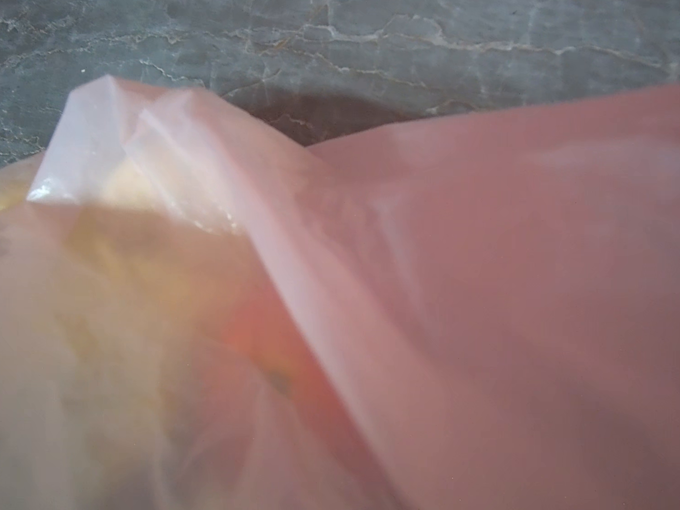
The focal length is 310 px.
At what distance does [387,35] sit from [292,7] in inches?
2.42

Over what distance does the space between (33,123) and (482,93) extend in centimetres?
26.1

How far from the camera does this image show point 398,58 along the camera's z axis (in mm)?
170

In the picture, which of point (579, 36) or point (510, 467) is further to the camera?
point (579, 36)

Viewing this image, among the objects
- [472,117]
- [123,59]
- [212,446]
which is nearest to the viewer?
[212,446]

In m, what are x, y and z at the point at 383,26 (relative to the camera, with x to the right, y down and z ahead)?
(0.024, -0.121, 0.175)

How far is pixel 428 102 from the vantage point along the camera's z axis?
0.16 m

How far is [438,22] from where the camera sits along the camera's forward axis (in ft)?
0.57

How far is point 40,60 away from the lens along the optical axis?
0.608ft

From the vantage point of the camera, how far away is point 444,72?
166 millimetres

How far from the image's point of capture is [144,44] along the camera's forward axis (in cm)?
18.3

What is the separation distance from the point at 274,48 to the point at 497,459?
218 mm

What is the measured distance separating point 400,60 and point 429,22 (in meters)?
0.03

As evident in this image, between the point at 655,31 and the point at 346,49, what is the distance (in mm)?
154

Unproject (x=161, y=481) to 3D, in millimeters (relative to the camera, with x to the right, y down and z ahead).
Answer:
(-39, 46, 64)

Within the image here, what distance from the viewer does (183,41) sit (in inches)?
7.16

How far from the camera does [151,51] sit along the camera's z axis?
181mm

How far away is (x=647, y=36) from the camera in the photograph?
6.46 inches

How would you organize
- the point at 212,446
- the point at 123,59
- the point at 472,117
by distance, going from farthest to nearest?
the point at 123,59, the point at 472,117, the point at 212,446

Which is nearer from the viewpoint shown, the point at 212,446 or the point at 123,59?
the point at 212,446

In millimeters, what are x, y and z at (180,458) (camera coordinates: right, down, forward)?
(-38, 46, 71)

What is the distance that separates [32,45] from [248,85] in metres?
0.16

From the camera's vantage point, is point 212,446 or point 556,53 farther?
point 556,53
